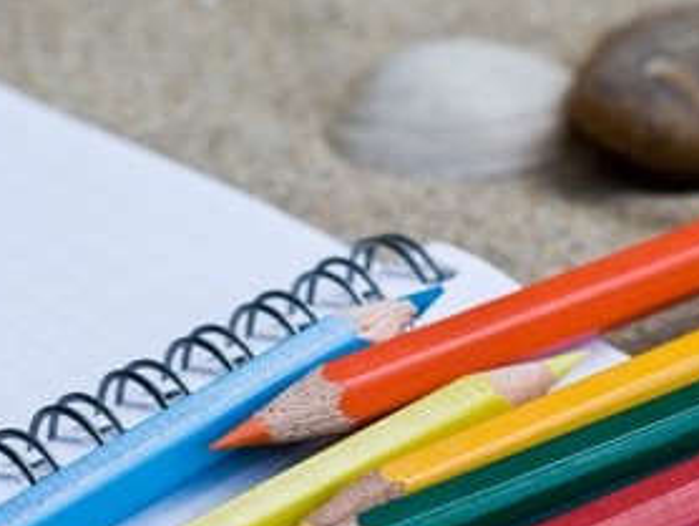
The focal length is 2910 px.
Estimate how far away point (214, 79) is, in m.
0.44
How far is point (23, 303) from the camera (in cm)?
34.6
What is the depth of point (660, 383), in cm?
31.8
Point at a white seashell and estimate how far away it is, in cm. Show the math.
Position in the image: (456, 111)
Opposite edges: (330, 127), (564, 99)
Apparent span = √((564 - 330)² + (127 - 99)²) = 236 px
True span ≈ 3.4 cm
Depth = focal length × true span / apparent span = 2910 × 3.4 / 236 = 41.9 cm
